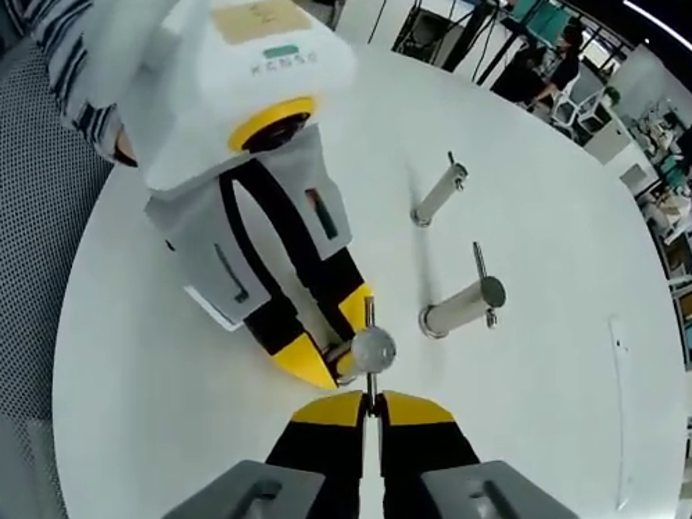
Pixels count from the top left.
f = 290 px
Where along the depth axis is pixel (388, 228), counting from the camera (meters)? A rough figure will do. 0.23m
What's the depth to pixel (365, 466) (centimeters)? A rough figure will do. 14cm
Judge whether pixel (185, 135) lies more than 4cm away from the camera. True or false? true
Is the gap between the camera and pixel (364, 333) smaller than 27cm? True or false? true
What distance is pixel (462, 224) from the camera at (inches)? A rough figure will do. 10in
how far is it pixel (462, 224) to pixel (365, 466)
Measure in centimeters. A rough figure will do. 21cm
